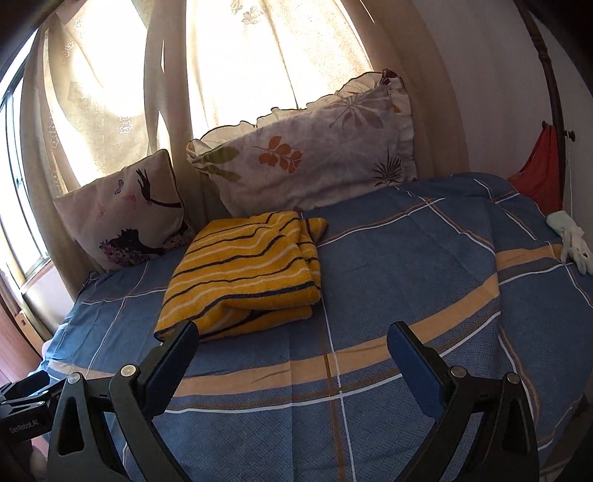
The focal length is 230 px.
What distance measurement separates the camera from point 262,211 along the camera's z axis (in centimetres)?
49.0

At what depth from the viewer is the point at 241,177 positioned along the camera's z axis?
0.436 meters

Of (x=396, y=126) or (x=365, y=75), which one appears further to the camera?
(x=396, y=126)

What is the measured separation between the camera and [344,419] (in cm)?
13.8

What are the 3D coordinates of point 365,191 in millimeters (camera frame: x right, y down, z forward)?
(162, -142, 474)

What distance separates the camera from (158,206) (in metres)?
0.411

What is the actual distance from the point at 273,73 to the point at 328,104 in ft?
0.463

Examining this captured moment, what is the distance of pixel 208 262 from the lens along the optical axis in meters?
0.292

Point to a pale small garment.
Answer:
(573, 239)

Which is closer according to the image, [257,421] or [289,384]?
[257,421]

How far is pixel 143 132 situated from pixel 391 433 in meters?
0.744

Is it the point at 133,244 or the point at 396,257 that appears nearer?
the point at 396,257

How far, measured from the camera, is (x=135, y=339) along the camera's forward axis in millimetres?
277

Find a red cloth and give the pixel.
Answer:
(541, 171)

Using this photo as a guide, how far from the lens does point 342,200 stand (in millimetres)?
475

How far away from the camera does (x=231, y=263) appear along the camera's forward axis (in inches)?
11.21

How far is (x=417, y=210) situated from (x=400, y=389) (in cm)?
29.4

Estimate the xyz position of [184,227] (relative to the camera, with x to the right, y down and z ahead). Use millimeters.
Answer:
(-259, -65, 499)

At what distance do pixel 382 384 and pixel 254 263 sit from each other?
19.7cm
